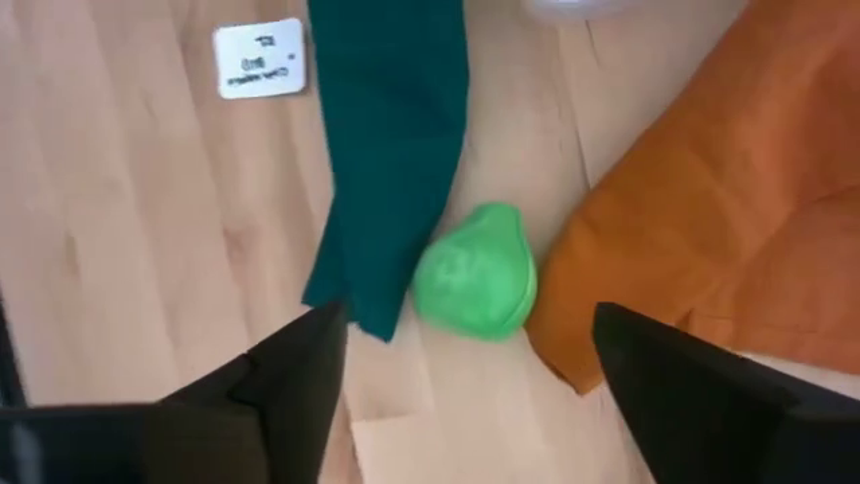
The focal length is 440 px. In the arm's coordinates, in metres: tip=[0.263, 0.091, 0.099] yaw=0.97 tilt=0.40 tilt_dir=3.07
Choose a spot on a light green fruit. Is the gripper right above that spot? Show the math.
Light green fruit: at (473, 287)
Spot straight below the gripper: (486, 291)
Offset right in the image ~ -0.005 m
Offset up in the image ~ 0.002 m
Image right, in the arm's axes = (cos(yaw), sin(yaw)) = (cos(0.97), sin(0.97)) = (0.565, 0.825)
Image up, in the arm's axes = (-sin(yaw), cos(yaw)) = (-0.825, 0.565)
Move = offset right * image right + offset up * image up = -0.005 * (0.565, 0.825) + 0.002 * (-0.825, 0.565) = (-0.004, -0.003) m
New position = tip + move = (0.263, 0.091) + (-0.004, -0.003) = (0.259, 0.088) m
Length of the move = sqrt((-0.004)**2 + (-0.003)**2) = 0.005 m
Lined up (within 0.02 m)? 0.005 < 0.02, so yes
